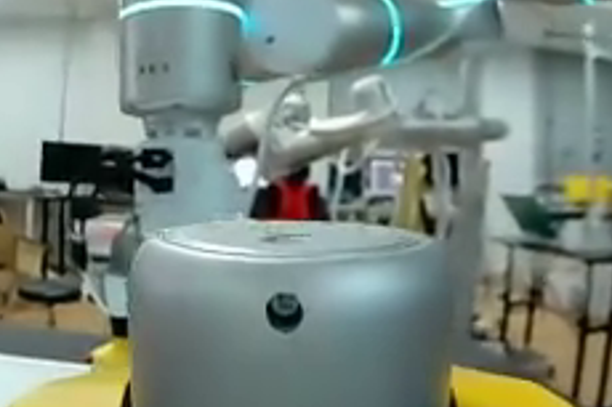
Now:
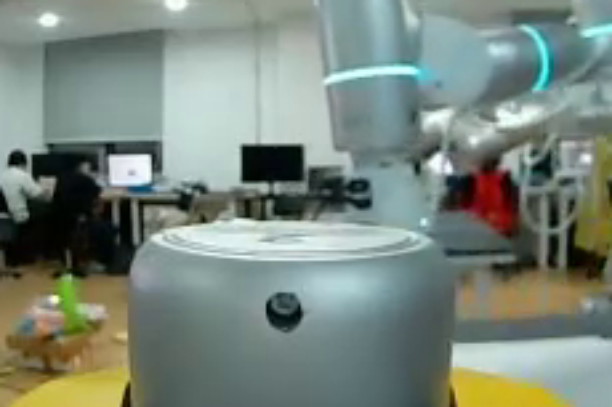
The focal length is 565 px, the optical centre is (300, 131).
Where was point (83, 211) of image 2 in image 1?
out of view
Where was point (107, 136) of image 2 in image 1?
out of view
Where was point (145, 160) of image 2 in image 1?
out of view
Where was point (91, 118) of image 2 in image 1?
out of view
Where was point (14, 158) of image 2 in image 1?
out of view
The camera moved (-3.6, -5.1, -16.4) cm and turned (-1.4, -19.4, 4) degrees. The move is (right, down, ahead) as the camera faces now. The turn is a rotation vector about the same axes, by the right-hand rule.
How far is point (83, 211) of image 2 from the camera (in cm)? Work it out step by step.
Match in image 1: out of view, so can't triangulate
Estimated depth ≈ 479.3 cm
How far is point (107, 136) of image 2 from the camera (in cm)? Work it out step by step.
Match in image 1: out of view, so can't triangulate
Estimated depth ≈ 536.3 cm
